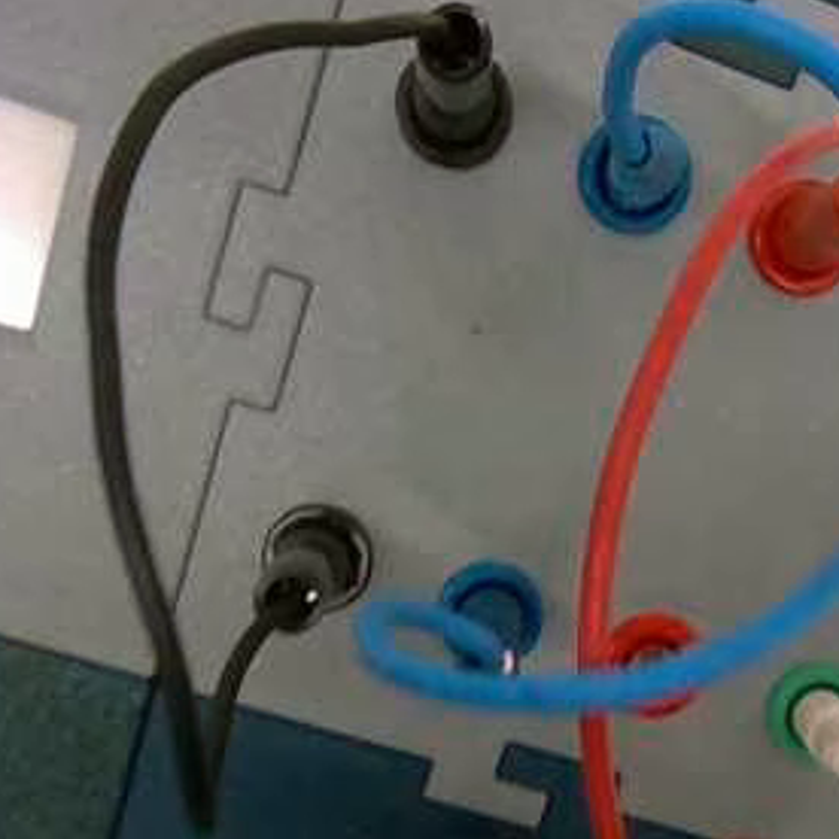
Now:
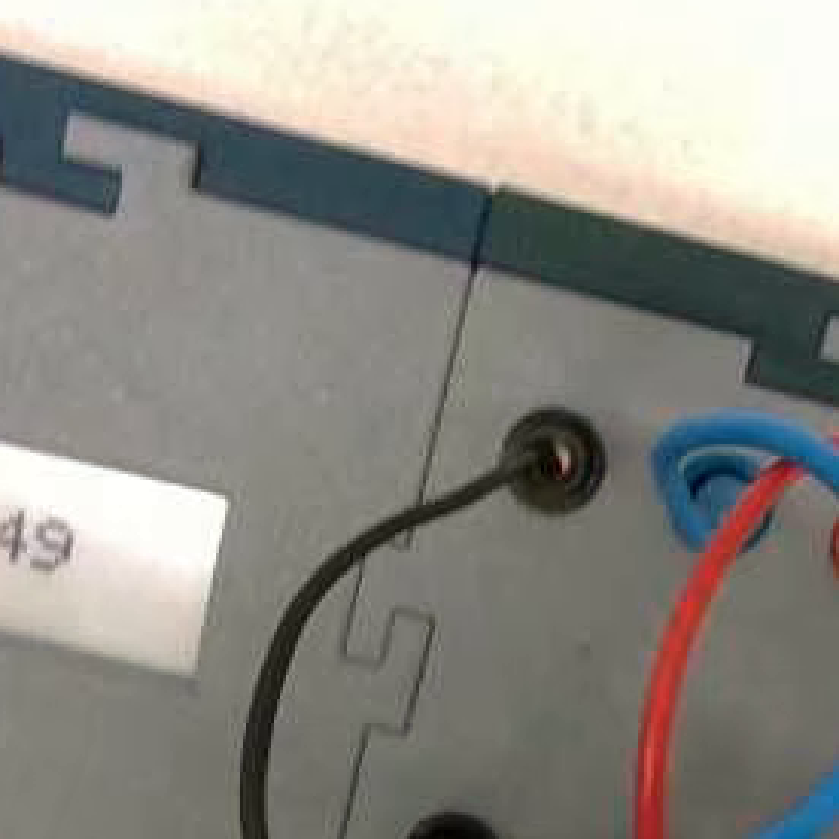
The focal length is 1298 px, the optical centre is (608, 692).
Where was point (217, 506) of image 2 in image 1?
[65, 133]
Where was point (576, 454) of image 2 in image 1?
[484, 82]
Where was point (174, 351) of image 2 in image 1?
out of view
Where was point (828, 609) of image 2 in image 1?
[741, 305]
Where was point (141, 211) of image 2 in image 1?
out of view
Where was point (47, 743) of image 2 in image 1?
out of view
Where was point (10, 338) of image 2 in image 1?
out of view
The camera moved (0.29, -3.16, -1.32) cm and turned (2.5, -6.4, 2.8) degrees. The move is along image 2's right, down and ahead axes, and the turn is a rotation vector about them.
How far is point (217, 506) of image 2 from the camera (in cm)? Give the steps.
Same point in image 1: (65, 133)
Lens distortion: small
With the camera's turn undone = (65, 133) rotated by (-2.5, 6.4, -2.8) degrees = (212, 241)
Shift in y = 241 − 506 = -265 px
Pixels from centre = 241 − 692 = -451 px
Depth = (focal length × move down − pixels from centre × move ahead) ÷ shift = (1298 × (-3.16) − (-451) × (-1.32)) ÷ (-265) = (-4101.68 − 595.32) ÷ (-265) = -4697 ÷ (-265) = 17.7 cm
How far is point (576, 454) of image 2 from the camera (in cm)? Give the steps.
Same point in image 1: (484, 82)
Lens distortion: small
With the camera's turn undone = (484, 82) rotated by (-2.5, 6.4, -2.8) degrees = (603, 156)
Shift in y = 156 − 454 = -298 px
Pixels from centre = 156 − 692 = -536 px
Depth = (focal length × move down − pixels from centre × move ahead) ÷ shift = (1298 × (-3.16) − (-536) × (-1.32)) ÷ (-298) = (-4101.68 − 707.52) ÷ (-298) = -4809.2 ÷ (-298) = 16.1 cm
